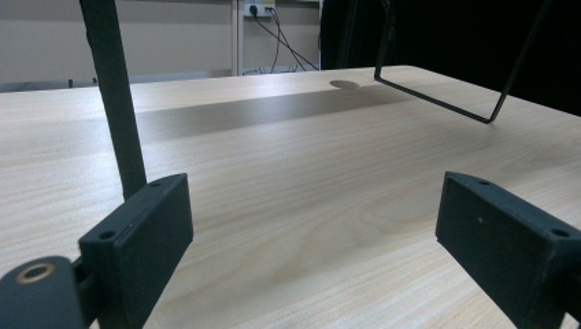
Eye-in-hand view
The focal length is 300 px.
**depth of the spot at pixel (515, 122)
[cm] Return JSON.**
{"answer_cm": 44.2}

**What's the depth of the spot at pixel (367, 187) in this frame? [cm] Return JSON.**
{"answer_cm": 24.8}

**Compared with the spot at pixel (328, 313), is the spot at pixel (159, 251) farther from the camera? Return JSON.**
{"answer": false}

**Checking: how far is the spot at pixel (425, 199) from my camera right now? [cm] Return JSON.**
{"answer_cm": 23.9}

